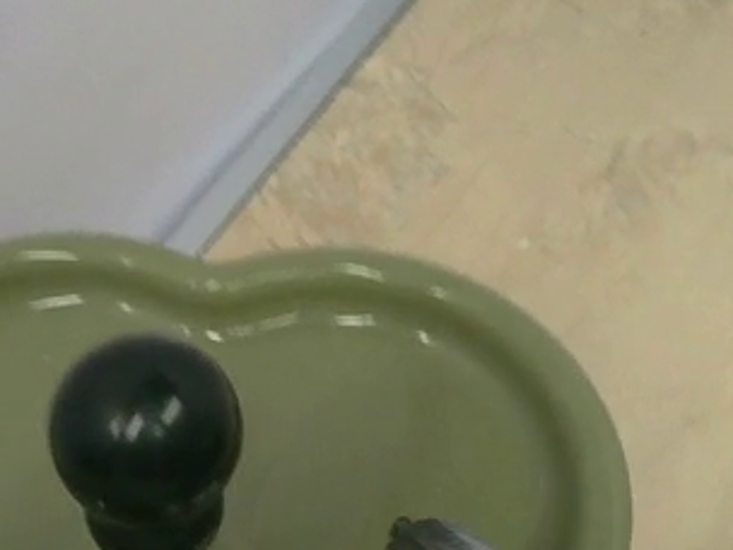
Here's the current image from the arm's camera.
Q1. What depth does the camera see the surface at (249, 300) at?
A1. That's 247mm.

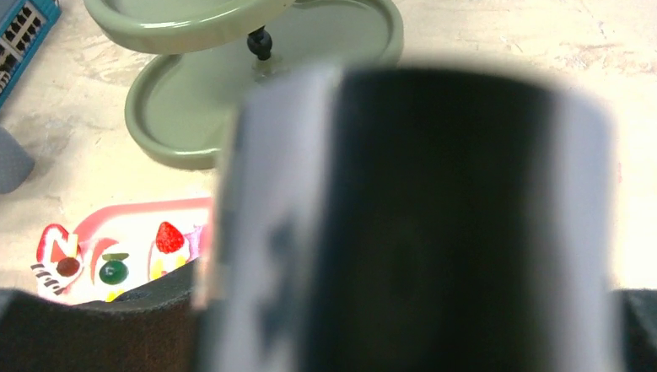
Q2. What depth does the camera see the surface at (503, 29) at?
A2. That's 353mm.

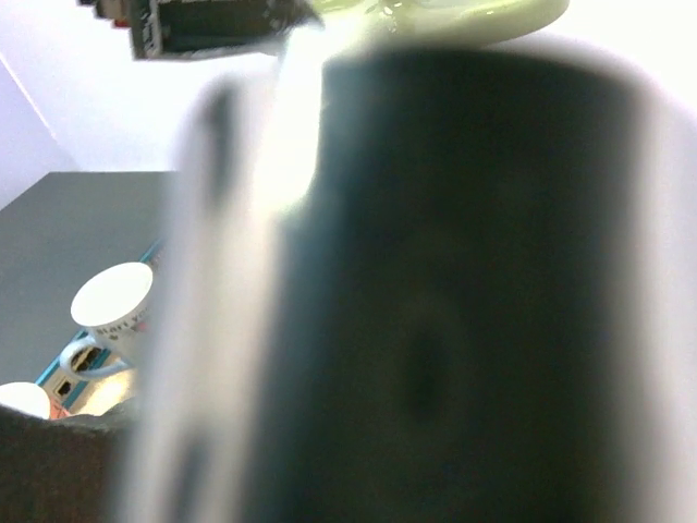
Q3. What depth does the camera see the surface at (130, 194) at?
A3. That's 621mm.

